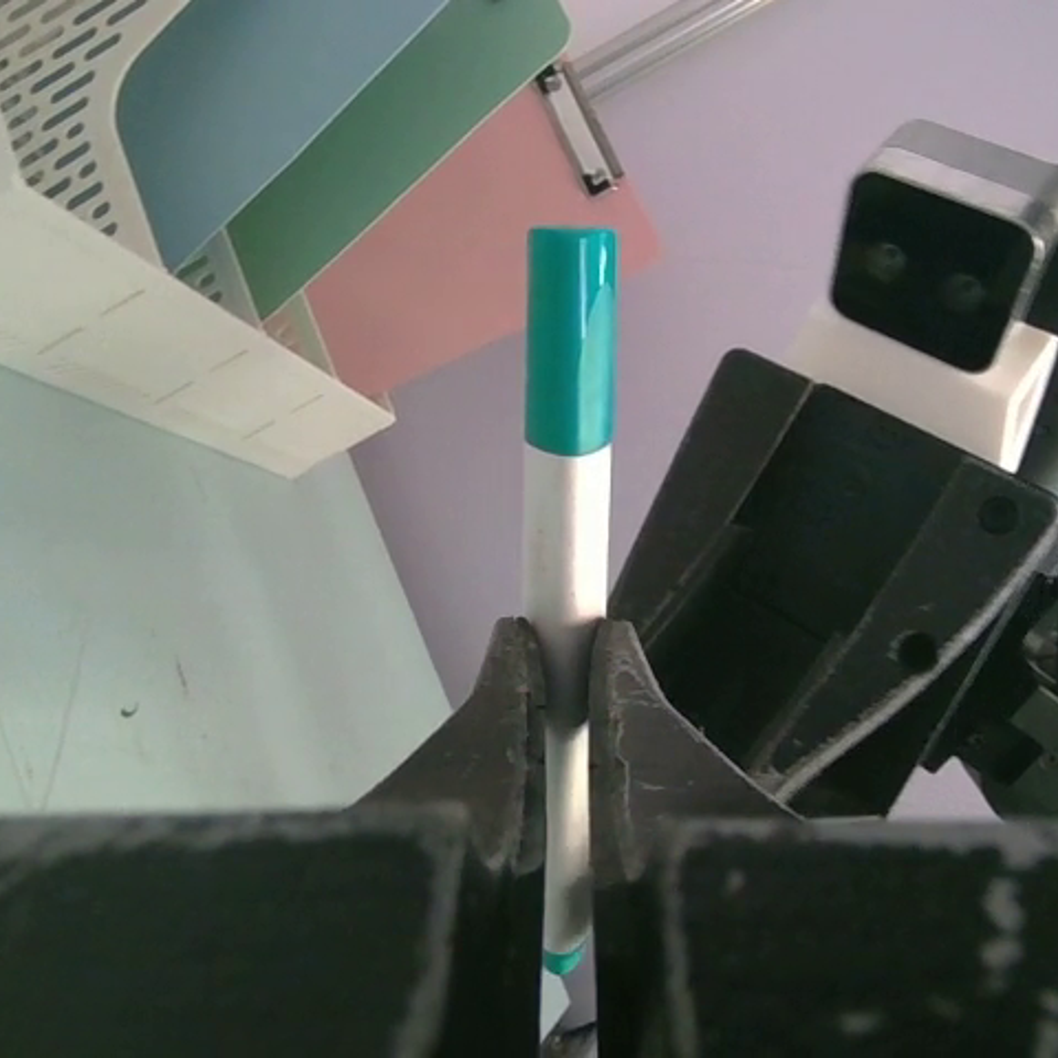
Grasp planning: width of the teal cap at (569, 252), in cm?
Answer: 1.2 centimetres
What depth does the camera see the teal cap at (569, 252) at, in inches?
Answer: 4.8 inches
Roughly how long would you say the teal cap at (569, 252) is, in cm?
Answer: 2.9 centimetres
